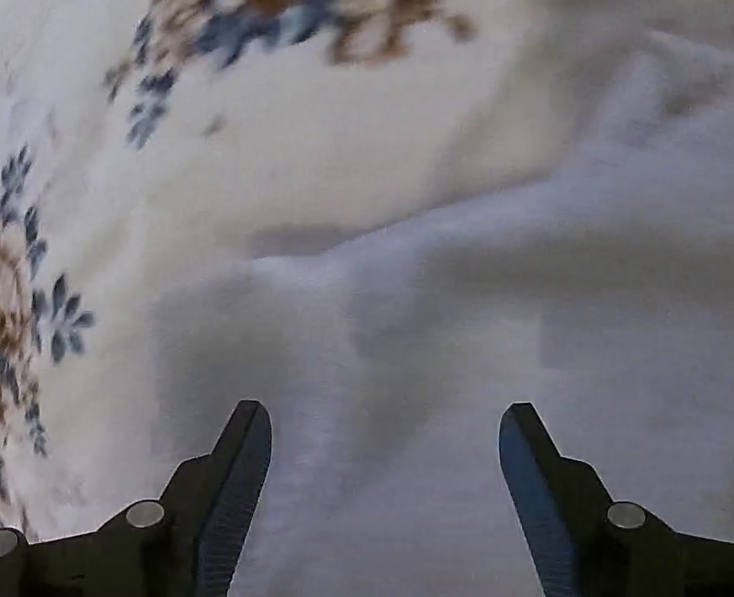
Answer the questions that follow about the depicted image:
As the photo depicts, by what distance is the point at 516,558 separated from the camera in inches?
6.41

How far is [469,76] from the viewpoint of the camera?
6.15 inches

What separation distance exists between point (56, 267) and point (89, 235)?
0.032 metres

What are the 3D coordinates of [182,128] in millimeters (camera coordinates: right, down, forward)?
(-77, -70, 198)

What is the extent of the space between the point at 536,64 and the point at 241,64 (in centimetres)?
11.2

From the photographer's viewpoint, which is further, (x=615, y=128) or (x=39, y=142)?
(x=39, y=142)

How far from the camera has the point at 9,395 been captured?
26.4cm

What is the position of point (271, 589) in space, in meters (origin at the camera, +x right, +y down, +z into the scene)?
(-0.042, 0.129, 0.203)

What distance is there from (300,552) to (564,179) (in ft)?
0.566

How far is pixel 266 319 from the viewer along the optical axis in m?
0.189

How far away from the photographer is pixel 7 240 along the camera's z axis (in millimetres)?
250

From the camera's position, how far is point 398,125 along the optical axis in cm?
16.7

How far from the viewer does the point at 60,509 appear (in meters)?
0.259

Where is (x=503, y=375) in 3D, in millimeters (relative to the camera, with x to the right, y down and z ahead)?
(43, 25, 160)

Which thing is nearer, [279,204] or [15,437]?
[279,204]

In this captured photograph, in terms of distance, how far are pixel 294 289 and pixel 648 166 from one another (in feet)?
0.411

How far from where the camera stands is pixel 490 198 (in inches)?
6.13

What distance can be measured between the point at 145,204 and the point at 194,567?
178 millimetres

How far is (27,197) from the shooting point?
0.787 ft

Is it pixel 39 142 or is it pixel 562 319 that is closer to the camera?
pixel 562 319

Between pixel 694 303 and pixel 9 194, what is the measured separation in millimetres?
334
